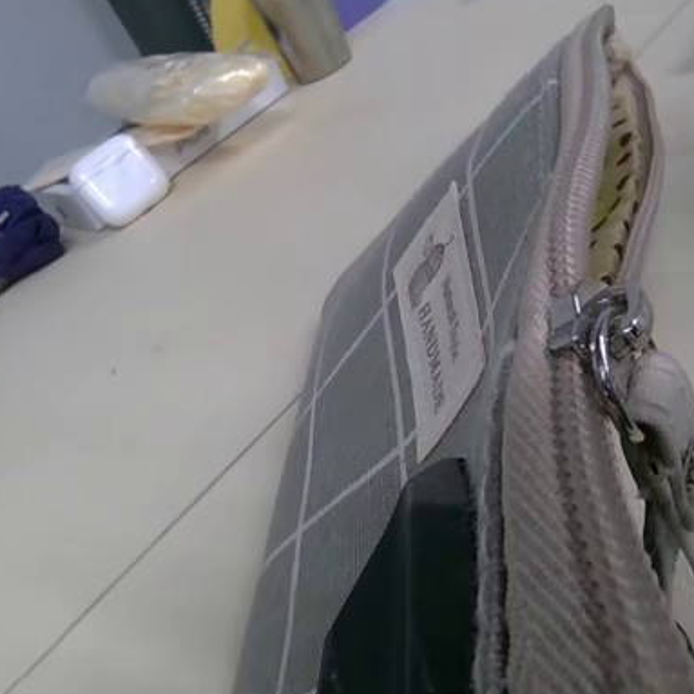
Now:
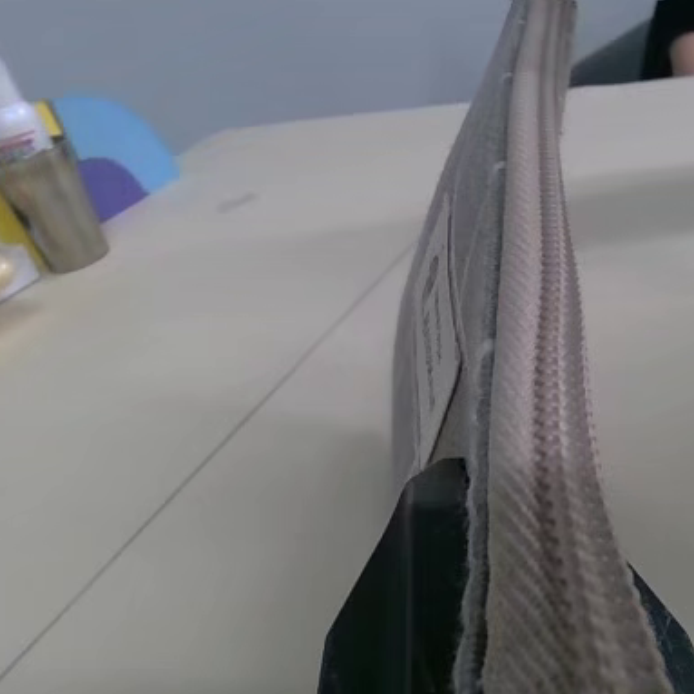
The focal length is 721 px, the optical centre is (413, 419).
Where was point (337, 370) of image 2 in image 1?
hidden
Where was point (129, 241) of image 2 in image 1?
[369, 49]
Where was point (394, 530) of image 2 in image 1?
on the gripper
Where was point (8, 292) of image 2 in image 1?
[262, 104]
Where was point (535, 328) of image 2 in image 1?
moved
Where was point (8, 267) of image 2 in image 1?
[262, 67]
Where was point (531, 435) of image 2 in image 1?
moved
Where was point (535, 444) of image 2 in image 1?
moved
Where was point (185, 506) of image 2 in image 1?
hidden
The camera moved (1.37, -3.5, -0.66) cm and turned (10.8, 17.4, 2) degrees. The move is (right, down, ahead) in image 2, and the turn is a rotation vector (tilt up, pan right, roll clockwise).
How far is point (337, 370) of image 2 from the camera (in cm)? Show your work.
Same point in image 1: hidden, so can't triangulate
Depth by eye ≈ 31.5 cm
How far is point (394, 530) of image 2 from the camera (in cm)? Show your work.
Same point in image 1: it moves with the camera, so can't triangulate
Depth by eye ≈ 7.4 cm
